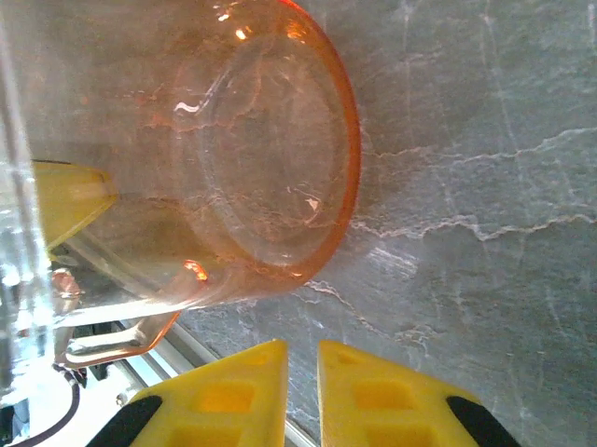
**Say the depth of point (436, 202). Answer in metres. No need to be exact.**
It's roughly 0.10 metres from the lens.

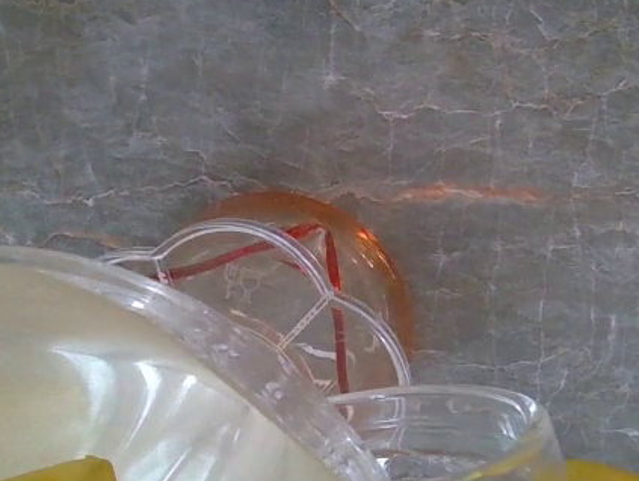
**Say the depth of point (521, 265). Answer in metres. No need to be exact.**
It's roughly 0.22 metres from the lens.

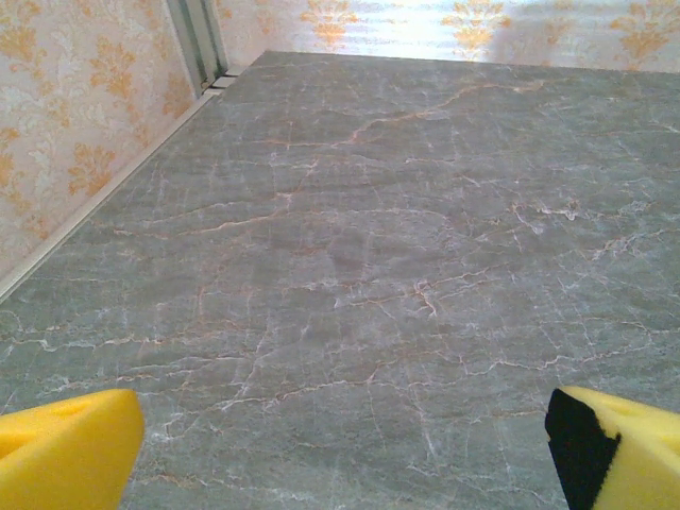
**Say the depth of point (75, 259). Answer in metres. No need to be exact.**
It's roughly 0.25 metres from the lens.

